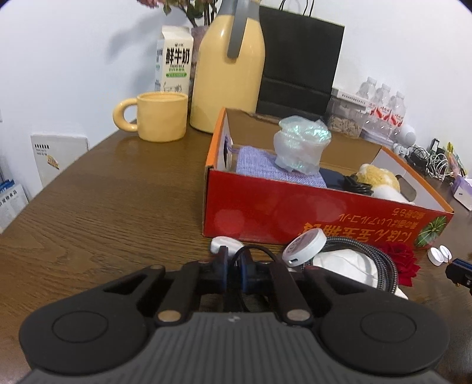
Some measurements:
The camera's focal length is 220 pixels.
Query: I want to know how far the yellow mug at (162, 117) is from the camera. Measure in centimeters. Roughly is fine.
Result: The camera is separated from the yellow mug at (162, 117) by 34 cm.
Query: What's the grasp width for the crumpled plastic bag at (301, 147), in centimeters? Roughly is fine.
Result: The width across the crumpled plastic bag at (301, 147) works out to 5 cm.
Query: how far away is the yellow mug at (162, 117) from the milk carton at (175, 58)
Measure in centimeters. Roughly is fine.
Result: The segment joining the milk carton at (175, 58) and the yellow mug at (162, 117) has a length of 20 cm.
